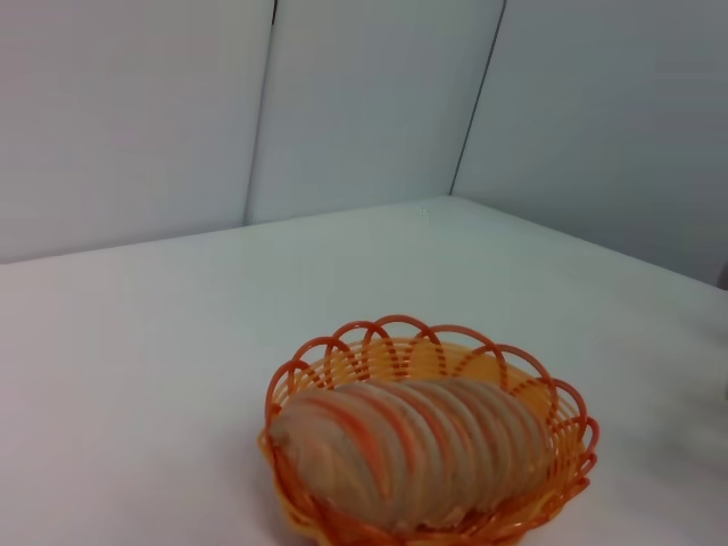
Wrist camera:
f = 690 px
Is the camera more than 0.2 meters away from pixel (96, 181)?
yes
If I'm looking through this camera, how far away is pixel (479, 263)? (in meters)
I'd estimate 0.67 meters.
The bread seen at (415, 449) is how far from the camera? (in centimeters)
26 centimeters, roughly.
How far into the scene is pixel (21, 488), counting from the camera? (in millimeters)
It's 271 millimeters away.
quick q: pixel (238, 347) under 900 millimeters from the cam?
yes
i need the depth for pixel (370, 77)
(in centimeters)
Roughly 69 centimeters.
